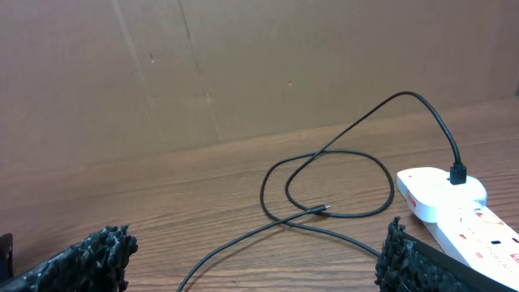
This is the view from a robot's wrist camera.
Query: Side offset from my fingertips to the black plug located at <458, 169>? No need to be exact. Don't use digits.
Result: right twenty-one centimetres
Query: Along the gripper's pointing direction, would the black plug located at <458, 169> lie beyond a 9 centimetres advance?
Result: yes
